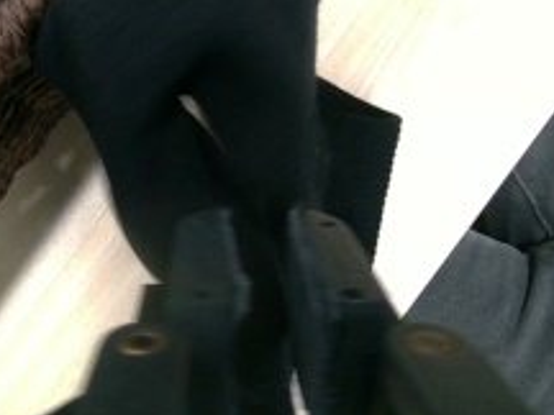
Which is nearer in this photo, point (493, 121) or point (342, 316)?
point (342, 316)

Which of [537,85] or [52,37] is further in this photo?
[537,85]

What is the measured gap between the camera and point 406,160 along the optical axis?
0.895ft

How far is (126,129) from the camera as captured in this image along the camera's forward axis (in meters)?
0.118

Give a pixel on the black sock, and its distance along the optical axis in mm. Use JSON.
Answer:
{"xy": [224, 131], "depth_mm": 137}

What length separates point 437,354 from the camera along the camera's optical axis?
0.236 feet

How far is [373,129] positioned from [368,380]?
18.5 centimetres

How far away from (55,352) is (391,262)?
16.2cm

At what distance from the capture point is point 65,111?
0.217 metres

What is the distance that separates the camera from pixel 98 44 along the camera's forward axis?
0.333 ft

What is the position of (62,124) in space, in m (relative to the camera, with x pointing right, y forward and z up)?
(-0.089, 0.223, 0.035)

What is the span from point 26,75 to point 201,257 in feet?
0.209

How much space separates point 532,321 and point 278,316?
0.355m

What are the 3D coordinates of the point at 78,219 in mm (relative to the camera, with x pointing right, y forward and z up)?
(-85, 230, -5)

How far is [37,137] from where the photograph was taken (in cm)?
19.7

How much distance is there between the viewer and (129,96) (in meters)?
0.112

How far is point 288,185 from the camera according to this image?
13.6 cm
